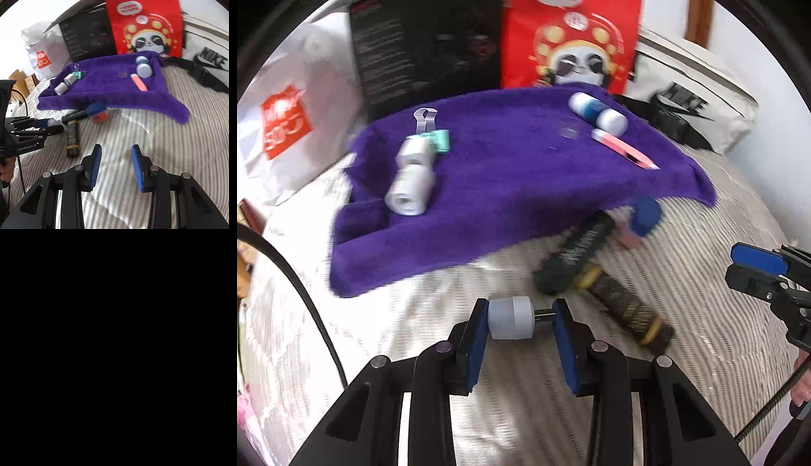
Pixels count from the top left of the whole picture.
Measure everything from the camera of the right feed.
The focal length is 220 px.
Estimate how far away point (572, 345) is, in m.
0.081
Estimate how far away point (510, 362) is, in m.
0.115
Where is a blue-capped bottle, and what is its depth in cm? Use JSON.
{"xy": [644, 217], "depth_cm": 13.1}
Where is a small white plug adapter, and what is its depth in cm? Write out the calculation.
Pixel: (511, 318)
Edge pixels: (521, 296), (521, 340)
Apparent span = 340 − 296 = 44 px
Physical span ≈ 2.2 cm
Depth = focal length × physical span ÷ apparent span = 220 × 2.2 ÷ 44 = 11.0 cm
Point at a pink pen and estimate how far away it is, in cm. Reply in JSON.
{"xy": [625, 148], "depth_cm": 20.9}
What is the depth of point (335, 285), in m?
0.118
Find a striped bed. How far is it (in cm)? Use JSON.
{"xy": [685, 287], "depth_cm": 14.0}
